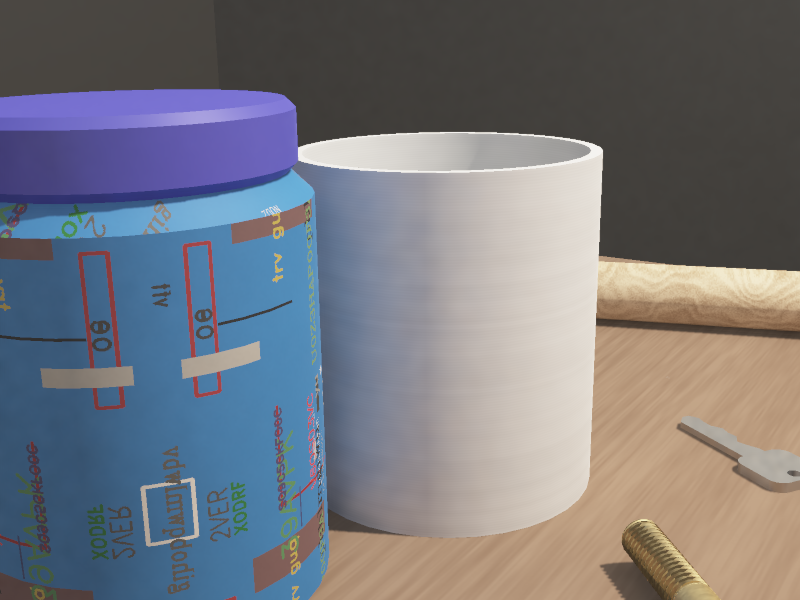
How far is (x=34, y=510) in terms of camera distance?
182mm

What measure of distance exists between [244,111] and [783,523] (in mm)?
175

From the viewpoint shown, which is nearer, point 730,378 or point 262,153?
point 262,153

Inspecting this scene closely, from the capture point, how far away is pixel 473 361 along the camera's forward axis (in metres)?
0.24

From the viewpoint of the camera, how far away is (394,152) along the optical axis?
0.30 metres

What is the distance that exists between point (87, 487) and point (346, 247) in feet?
0.29

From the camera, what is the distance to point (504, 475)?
24.6 centimetres

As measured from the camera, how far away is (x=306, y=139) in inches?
124.26

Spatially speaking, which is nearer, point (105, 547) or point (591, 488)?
point (105, 547)

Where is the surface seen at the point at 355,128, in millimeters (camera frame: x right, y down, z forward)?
(-142, -547, 3093)

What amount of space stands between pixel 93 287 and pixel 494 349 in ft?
0.34

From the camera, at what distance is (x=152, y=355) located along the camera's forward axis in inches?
6.86

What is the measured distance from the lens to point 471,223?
22.6 centimetres

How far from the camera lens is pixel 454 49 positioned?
2.93 meters

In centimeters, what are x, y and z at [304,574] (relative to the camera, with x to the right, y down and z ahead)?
(-2.1, 5.9, 21.0)

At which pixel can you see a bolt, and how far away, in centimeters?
[663,563], 21.5 centimeters

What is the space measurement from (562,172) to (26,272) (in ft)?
0.41

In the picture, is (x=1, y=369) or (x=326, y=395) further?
(x=326, y=395)
